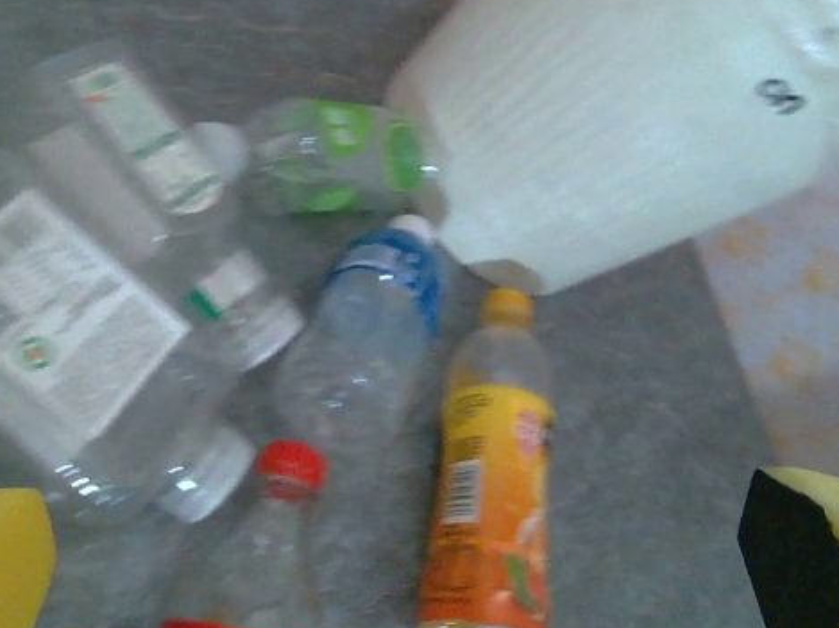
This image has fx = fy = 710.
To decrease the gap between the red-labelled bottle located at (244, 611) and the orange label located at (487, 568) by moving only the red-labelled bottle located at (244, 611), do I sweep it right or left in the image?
right
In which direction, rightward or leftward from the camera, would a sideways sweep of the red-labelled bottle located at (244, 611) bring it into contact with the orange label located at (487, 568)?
rightward
